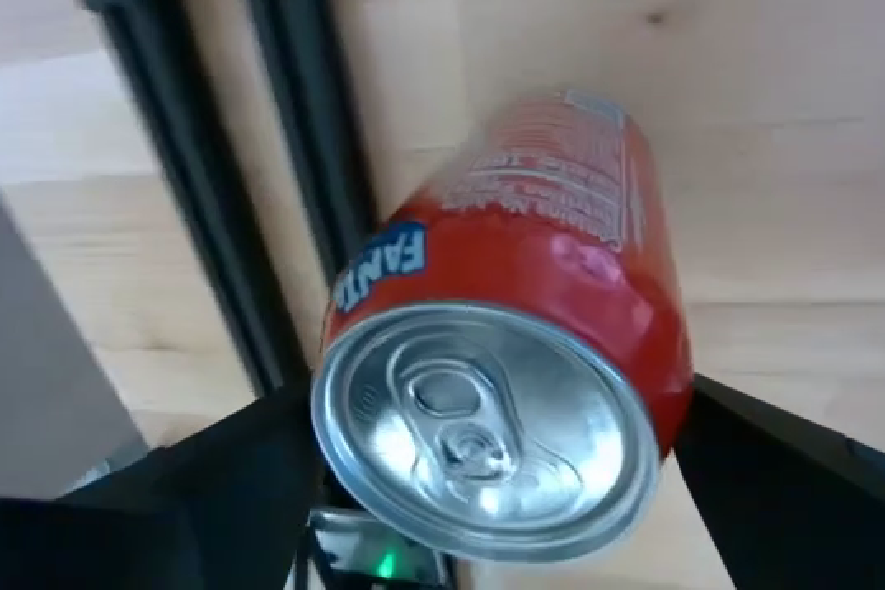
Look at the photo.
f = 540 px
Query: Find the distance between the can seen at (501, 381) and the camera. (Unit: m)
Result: 0.081
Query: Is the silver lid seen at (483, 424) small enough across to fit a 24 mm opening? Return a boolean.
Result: False
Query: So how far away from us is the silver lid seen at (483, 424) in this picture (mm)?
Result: 86
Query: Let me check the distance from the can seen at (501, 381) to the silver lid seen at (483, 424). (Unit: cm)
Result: 0.9
